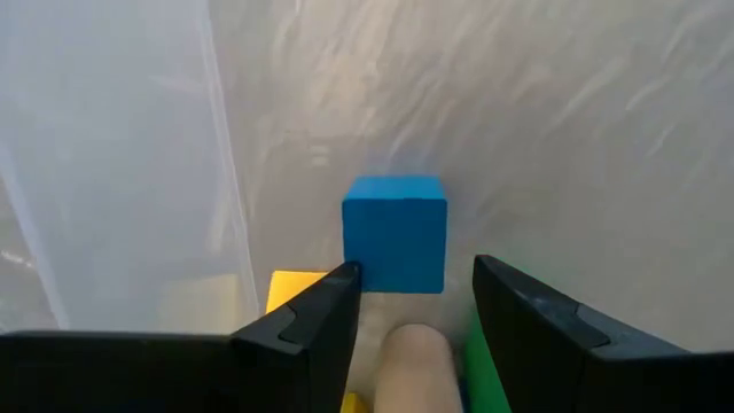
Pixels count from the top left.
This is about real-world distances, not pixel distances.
Prompt: What is the direct line distance between pixel (44,218) and pixel (301,287)?
Response: 11.0 cm

Prompt: Pixel (44,218): more than 6.9 cm from the lens or not?
Response: Yes

Prompt: Could you check which is nearer to the camera, pixel (200,101) or pixel (377,224)?
Response: Pixel (377,224)

Prompt: What's the z-distance of pixel (345,177) from the camera?
Response: 13.5 cm

Prompt: please estimate depth for pixel (630,117)
Response: 12.1 cm

